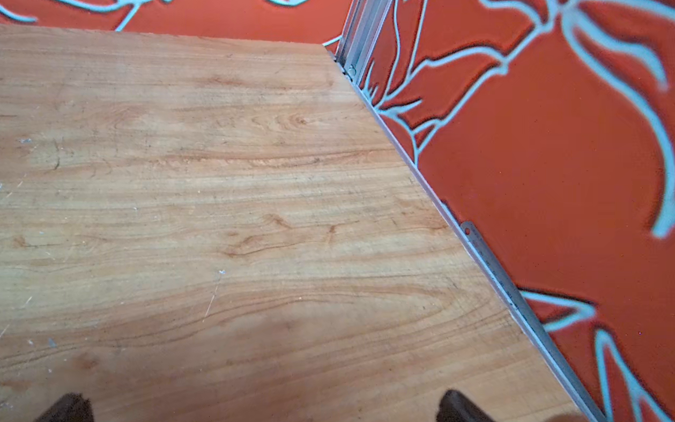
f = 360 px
Operator: Depth check: which is nearer the camera, the spot at pixel [522, 24] or the spot at pixel [672, 340]?
Robot: the spot at pixel [672, 340]
Operator: The spot at pixel [402, 337] closer than 20 inches to the lens?
Robot: yes
Operator: Estimate how far from the lens the spot at pixel [473, 98] is.
Robot: 15 inches
Operator: Checking: how far is the spot at pixel [44, 134] from my camera right now?
Robot: 9 inches
Operator: The spot at pixel [384, 270] — depth?
Robot: 10 inches
Operator: How far is the spot at pixel [312, 404] from where the picture was taken?
Robot: 7 inches
Operator: How much distance lies between the spot at pixel [384, 270] and the spot at pixel [44, 134], point to point?
Robot: 10 inches
Operator: Kindly provide the distance between the spot at pixel [522, 24] and the spot at pixel [672, 340].
Robot: 9 inches
